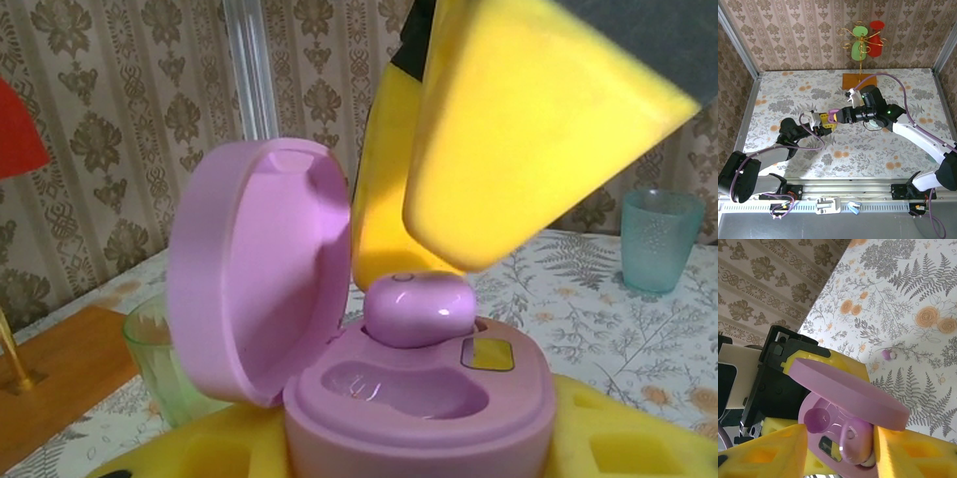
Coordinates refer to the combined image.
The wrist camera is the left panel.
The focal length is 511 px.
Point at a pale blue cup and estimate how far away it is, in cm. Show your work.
Position in the image: (660, 237)
Opposite edges: (654, 294), (665, 189)
Apparent size = √((665 − 654)² + (294 − 189)²) = 106 px
Physical size ≈ 11.5 cm
Distance from the camera = focal length × physical size / apparent size = 511 × 11.5 / 106 = 55.4 cm
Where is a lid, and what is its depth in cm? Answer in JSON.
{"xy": [254, 263], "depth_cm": 8.1}
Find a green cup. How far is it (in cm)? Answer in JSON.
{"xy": [149, 354], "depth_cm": 33.8}
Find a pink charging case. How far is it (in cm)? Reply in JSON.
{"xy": [424, 433], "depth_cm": 5.8}
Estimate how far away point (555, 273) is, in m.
0.592
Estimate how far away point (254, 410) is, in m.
0.075
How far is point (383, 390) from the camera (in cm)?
7.6
